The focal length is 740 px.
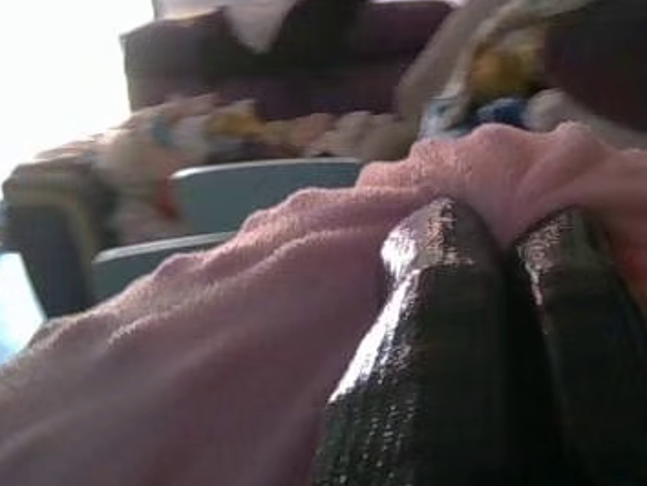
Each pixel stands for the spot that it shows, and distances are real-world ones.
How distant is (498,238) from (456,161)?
0.022m

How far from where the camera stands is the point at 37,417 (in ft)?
0.349

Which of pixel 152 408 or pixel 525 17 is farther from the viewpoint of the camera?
pixel 525 17

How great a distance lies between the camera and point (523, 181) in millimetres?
105

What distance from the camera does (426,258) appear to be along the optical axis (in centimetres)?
7.8

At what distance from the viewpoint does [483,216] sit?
0.101 meters

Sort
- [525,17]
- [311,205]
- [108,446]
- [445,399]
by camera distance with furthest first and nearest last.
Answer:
1. [525,17]
2. [311,205]
3. [108,446]
4. [445,399]

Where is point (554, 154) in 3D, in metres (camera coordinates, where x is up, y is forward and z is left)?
(0.013, 0.108, -0.035)

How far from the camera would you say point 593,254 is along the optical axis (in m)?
0.076

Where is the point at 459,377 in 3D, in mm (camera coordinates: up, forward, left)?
(-11, 61, -11)

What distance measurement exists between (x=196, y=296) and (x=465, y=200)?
0.139 ft

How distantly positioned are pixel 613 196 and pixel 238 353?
55 millimetres

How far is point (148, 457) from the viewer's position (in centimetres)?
9.1

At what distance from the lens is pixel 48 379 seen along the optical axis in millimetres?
113

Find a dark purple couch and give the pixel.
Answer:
(282, 55)

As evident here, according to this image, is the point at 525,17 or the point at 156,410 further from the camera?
the point at 525,17

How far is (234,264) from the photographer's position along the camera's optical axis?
0.124 meters

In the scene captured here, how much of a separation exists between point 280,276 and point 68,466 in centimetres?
3.5
